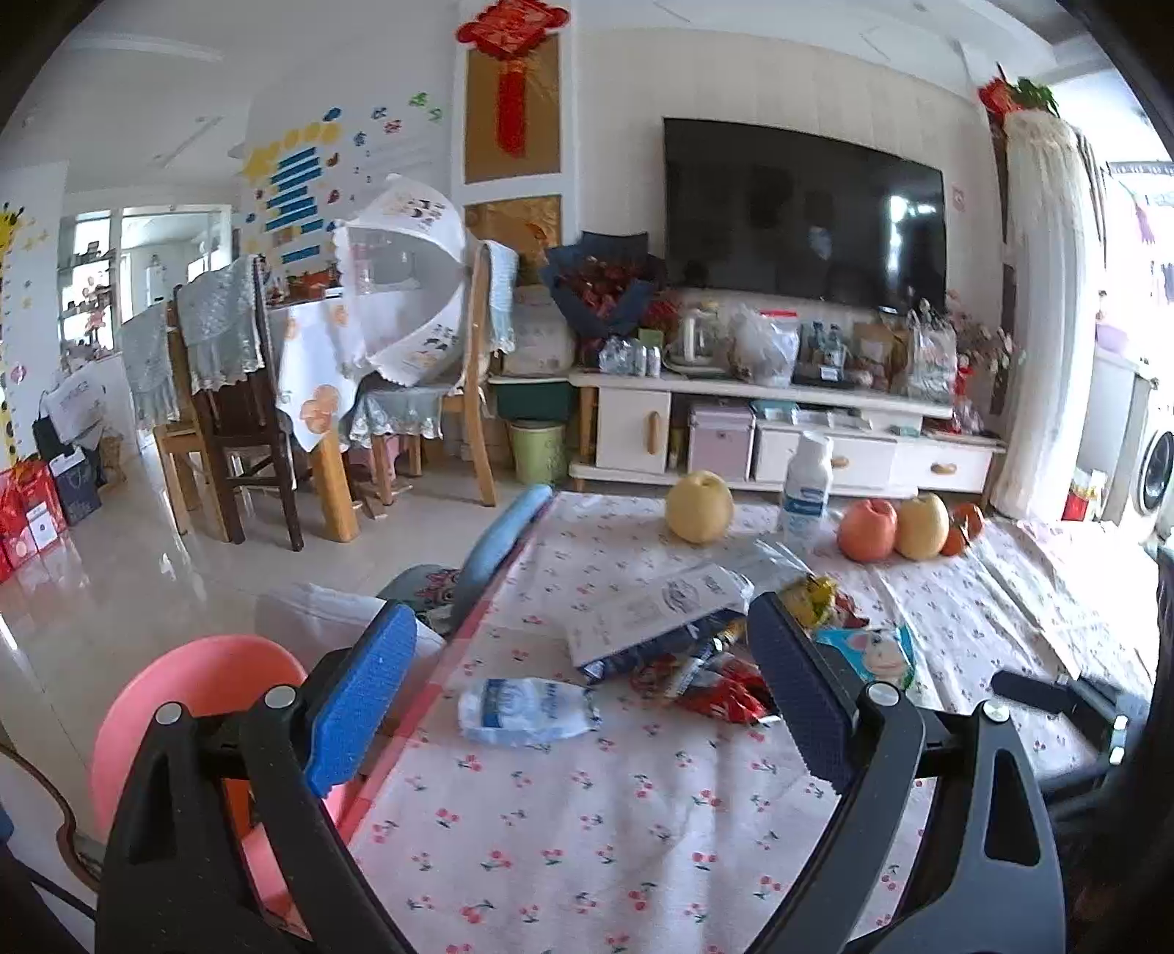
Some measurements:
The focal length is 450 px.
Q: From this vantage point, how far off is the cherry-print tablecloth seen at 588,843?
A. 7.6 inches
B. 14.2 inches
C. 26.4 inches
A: A. 7.6 inches
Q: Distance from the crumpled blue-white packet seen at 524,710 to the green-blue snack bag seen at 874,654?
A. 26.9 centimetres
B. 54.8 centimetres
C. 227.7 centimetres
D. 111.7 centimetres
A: A. 26.9 centimetres
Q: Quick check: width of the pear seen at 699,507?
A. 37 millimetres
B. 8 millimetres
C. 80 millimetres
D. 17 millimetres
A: C. 80 millimetres
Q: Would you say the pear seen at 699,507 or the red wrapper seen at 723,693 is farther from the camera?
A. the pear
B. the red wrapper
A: A. the pear
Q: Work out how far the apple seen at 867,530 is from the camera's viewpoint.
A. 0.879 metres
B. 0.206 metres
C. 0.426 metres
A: C. 0.426 metres
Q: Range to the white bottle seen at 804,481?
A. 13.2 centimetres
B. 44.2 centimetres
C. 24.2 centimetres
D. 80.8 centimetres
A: B. 44.2 centimetres
